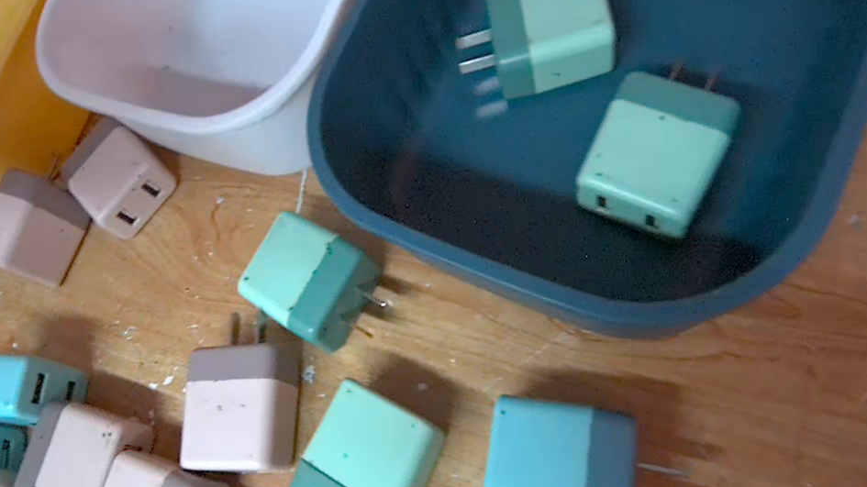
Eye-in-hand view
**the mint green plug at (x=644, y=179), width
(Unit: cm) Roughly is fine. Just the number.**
4

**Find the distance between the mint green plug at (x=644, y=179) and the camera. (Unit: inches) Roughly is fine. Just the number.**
8

